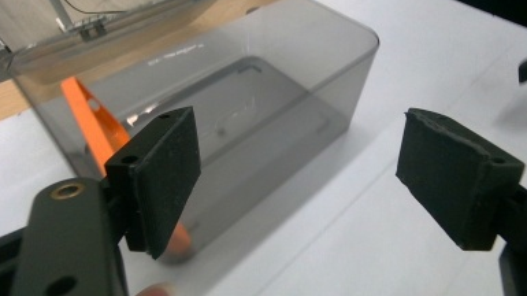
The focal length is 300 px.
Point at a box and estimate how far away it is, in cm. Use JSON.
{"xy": [267, 69], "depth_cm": 36.0}
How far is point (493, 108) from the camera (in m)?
0.336
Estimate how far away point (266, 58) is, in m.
0.367
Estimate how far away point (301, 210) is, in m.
0.249
